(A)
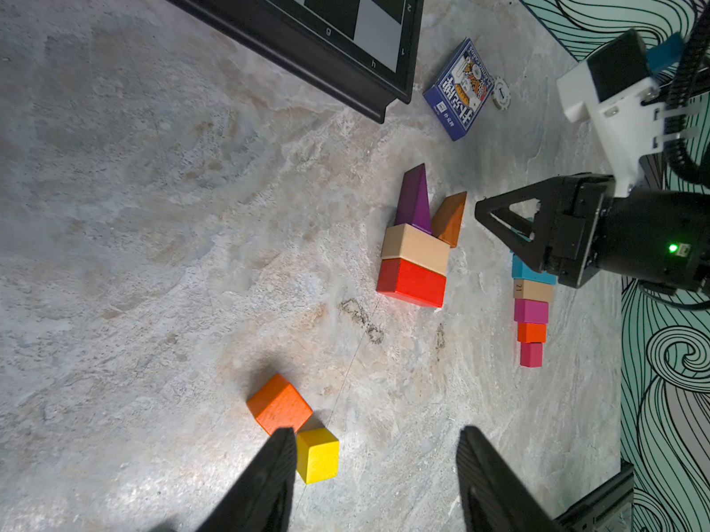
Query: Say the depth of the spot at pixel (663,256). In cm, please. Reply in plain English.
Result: Measured from the camera, the spot at pixel (663,256) is 18.1 centimetres away.
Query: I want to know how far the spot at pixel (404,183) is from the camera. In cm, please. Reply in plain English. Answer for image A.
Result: The spot at pixel (404,183) sits 29.2 centimetres from the camera.
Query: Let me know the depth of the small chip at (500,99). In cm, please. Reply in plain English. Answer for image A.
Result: Measured from the camera, the small chip at (500,99) is 37.8 centimetres away.
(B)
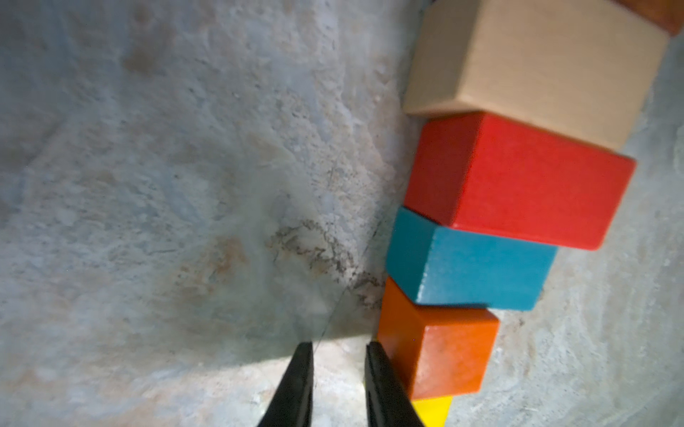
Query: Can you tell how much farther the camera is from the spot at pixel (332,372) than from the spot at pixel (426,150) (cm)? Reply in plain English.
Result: Compared with the spot at pixel (426,150), the spot at pixel (332,372) is farther from the lens by 2.6 centimetres.
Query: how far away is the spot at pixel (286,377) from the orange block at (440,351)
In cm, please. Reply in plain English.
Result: The orange block at (440,351) and the spot at pixel (286,377) sit about 4.9 centimetres from each other.
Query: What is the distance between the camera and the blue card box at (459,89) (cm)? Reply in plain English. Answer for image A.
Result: The range from the camera to the blue card box at (459,89) is 31.3 centimetres.
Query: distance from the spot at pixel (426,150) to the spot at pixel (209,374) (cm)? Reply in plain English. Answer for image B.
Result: The distance separating the spot at pixel (426,150) and the spot at pixel (209,374) is roughly 11.4 centimetres.
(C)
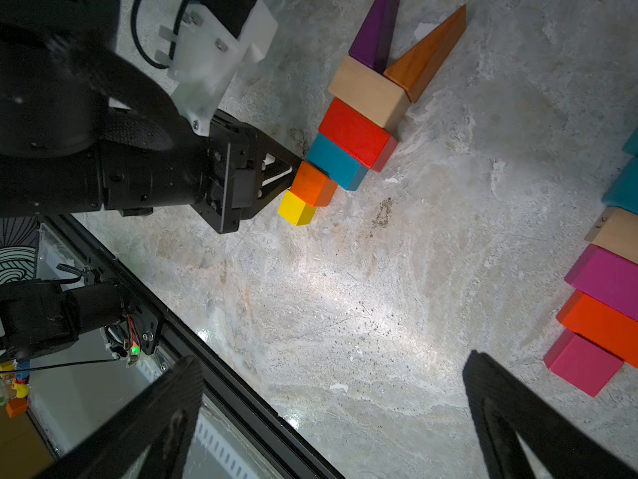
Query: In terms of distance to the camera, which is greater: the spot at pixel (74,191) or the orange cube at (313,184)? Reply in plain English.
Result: Comparing the spot at pixel (74,191) with the orange cube at (313,184), the object at greater depth is the orange cube at (313,184).
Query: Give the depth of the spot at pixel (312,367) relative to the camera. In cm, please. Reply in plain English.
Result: Seen from the camera, the spot at pixel (312,367) lies at a depth of 28.5 centimetres.
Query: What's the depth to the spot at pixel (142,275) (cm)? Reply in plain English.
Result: The spot at pixel (142,275) lies at roughly 40.3 centimetres from the camera.
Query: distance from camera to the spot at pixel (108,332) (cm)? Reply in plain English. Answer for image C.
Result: From where the picture was taken, the spot at pixel (108,332) is about 44.3 centimetres away.
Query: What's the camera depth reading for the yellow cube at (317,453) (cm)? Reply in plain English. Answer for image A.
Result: From where the picture was taken, the yellow cube at (317,453) is about 21.6 centimetres away.
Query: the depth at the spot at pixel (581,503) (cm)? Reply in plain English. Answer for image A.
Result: Looking through the camera, the spot at pixel (581,503) is about 46.2 centimetres away.
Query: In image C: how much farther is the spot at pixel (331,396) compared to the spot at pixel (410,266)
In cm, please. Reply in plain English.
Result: The difference in camera distance, the spot at pixel (331,396) minus the spot at pixel (410,266), is 4.6 centimetres.
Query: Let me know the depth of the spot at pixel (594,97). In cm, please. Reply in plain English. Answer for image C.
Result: The spot at pixel (594,97) lies at roughly 17.1 centimetres from the camera.
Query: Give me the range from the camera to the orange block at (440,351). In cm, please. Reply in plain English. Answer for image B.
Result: The distance from the camera to the orange block at (440,351) is 7.6 centimetres.
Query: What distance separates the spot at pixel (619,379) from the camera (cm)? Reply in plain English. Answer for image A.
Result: The distance between the lens and the spot at pixel (619,379) is 55.8 centimetres.
